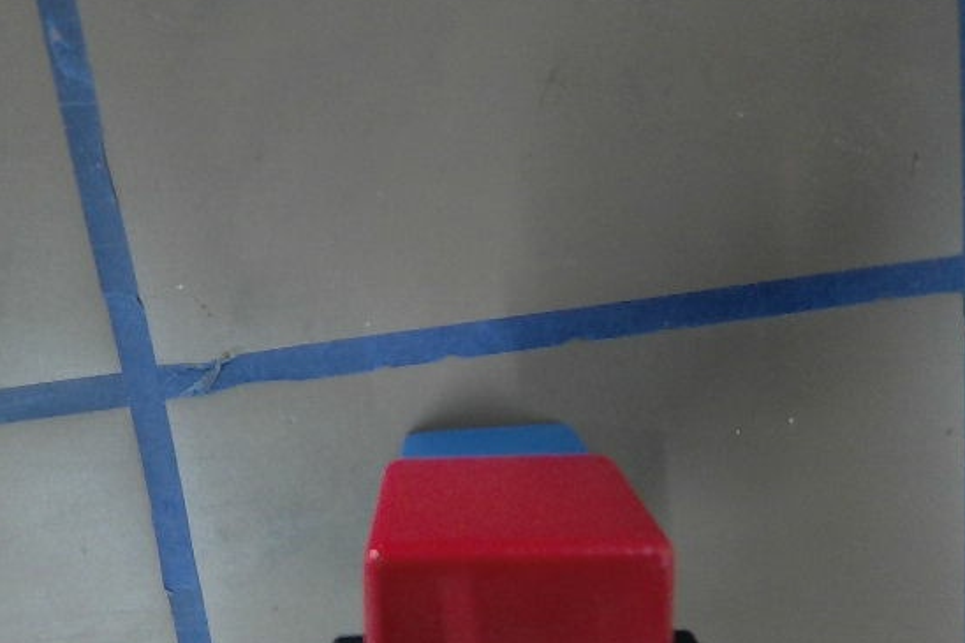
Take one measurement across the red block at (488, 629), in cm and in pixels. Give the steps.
Physical span ≈ 4.9 cm
Opposite edges: (367, 629), (670, 629)
Span in pixels = 670 − 367 = 303 px
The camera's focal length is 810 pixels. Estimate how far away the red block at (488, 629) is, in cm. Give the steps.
Depth = focal length × physical span / span in pixels = 810 × 4.9 / 303 = 13.1 cm
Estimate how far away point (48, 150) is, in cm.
21.6
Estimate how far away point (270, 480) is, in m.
0.235
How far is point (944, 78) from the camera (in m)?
0.216
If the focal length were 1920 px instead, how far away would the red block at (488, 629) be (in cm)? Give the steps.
Depth = focal length × physical span / span in pixels = 1920 × 4.9 / 303 = 31.0 cm
